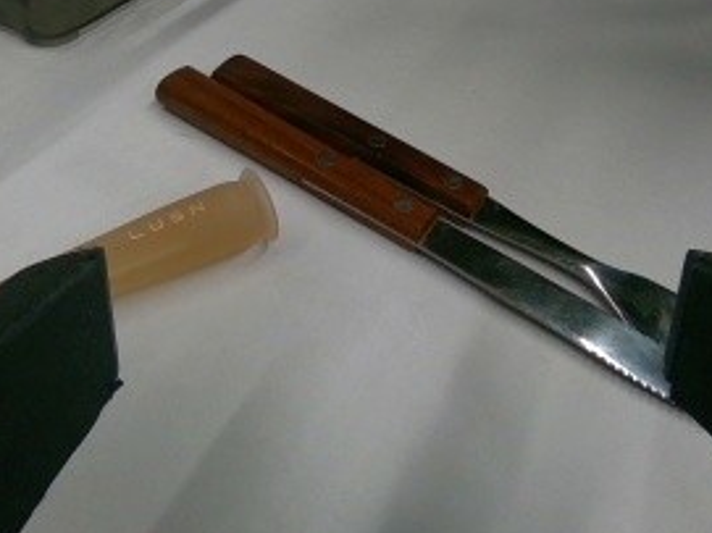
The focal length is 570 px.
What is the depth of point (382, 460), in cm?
12.7
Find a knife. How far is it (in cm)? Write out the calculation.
Position in the image: (332, 174)
Edge pixels: (409, 249), (434, 206)
Span in the image = √((434 − 409)² + (249 − 206)²) = 50 px
Real span ≈ 1.4 cm
Depth = focal length × real span ÷ span in the image = 570 × 1.4 ÷ 50 = 16.0 cm
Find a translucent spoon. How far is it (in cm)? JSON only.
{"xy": [200, 229], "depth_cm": 14.4}
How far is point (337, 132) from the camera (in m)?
0.179
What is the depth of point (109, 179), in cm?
16.8
